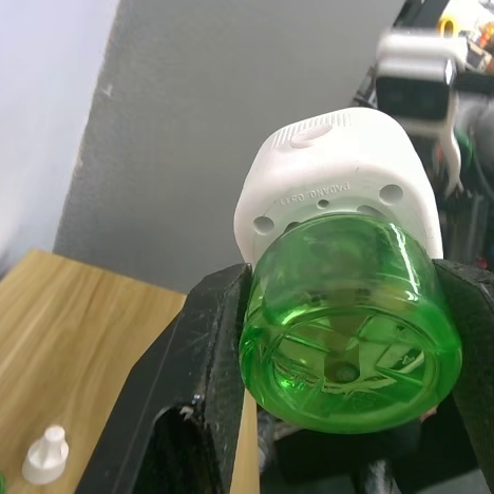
The width of the translucent green bottle near (352, 343) is 4 cm.
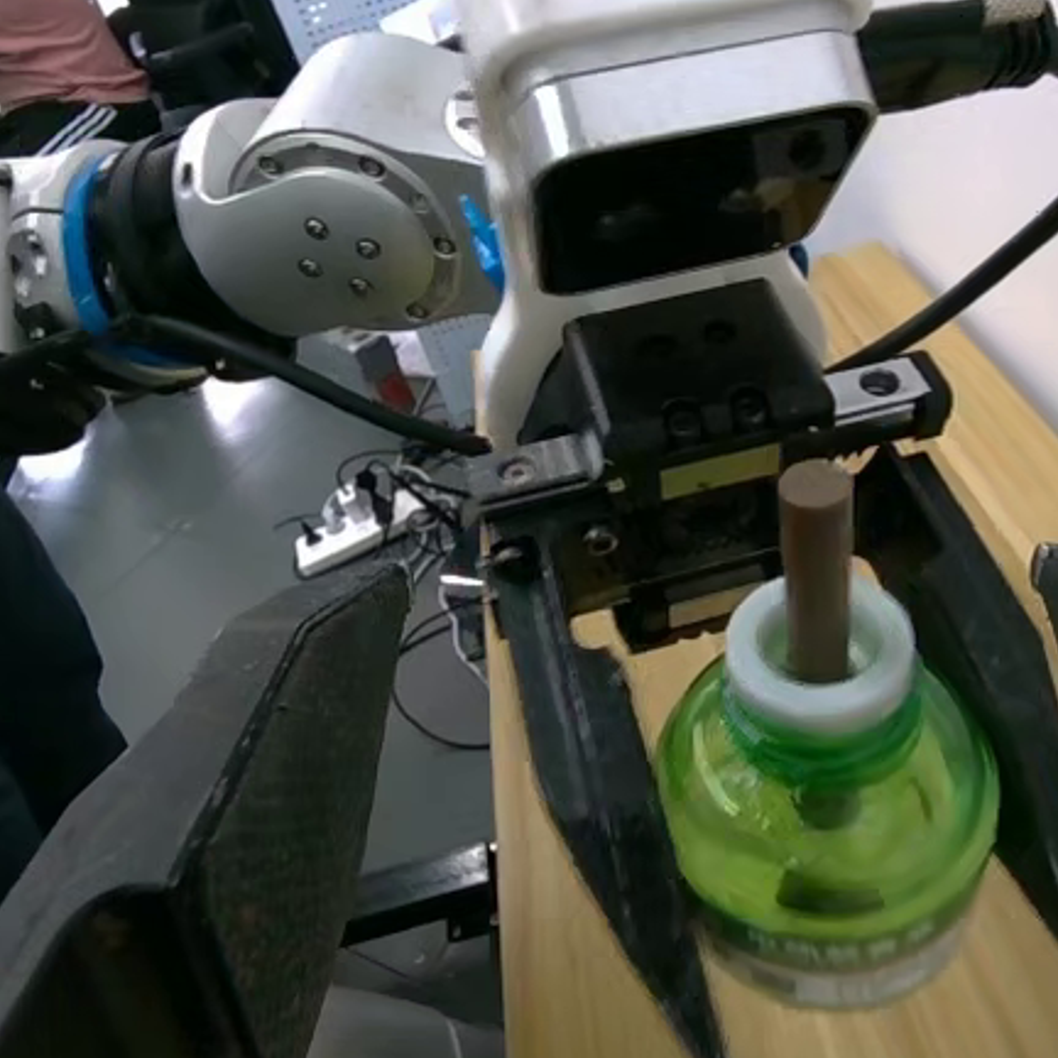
The width of the small round translucent green bottle near (829, 806) is 4 cm.
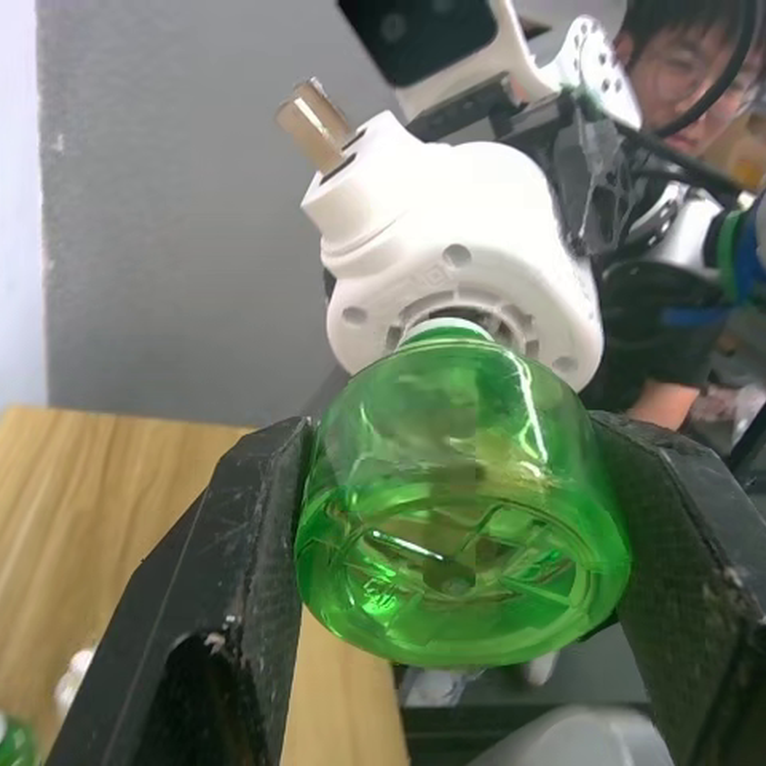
The width of the green bottle near (460, 538) is 4 cm.
